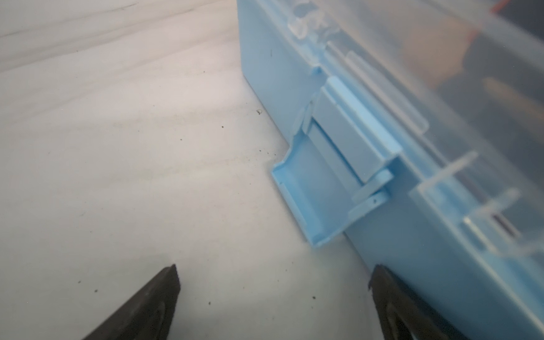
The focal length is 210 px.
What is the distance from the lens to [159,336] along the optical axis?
0.277 feet

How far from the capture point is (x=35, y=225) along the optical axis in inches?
4.27

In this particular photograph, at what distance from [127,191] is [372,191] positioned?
12.6 cm

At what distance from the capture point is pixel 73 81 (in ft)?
0.503

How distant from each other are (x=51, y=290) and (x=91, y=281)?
0.015m

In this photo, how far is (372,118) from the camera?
0.069 m

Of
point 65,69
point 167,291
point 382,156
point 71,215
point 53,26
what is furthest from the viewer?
point 53,26

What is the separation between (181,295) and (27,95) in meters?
0.166

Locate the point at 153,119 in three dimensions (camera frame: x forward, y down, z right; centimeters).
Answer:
(14.3, -3.3, -8.0)

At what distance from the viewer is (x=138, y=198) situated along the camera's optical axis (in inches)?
4.68

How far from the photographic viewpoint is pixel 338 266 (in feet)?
0.368

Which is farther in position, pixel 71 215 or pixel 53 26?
pixel 53 26

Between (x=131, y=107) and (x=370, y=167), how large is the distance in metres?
0.157

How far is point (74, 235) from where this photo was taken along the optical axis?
0.108 meters

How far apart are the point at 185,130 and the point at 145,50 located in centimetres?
9.2

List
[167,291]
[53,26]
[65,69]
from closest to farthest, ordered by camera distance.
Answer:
[167,291] → [65,69] → [53,26]

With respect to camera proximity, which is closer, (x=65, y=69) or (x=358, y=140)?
(x=358, y=140)

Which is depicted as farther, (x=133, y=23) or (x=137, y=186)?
(x=133, y=23)

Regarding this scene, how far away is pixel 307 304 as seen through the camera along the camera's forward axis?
10.3cm

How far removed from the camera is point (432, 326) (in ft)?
0.206

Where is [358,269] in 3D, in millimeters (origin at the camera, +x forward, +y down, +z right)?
(112, 49, 46)

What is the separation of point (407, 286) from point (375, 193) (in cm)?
3.7

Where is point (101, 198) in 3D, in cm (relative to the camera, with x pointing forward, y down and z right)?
(11.7, 1.4, -9.3)
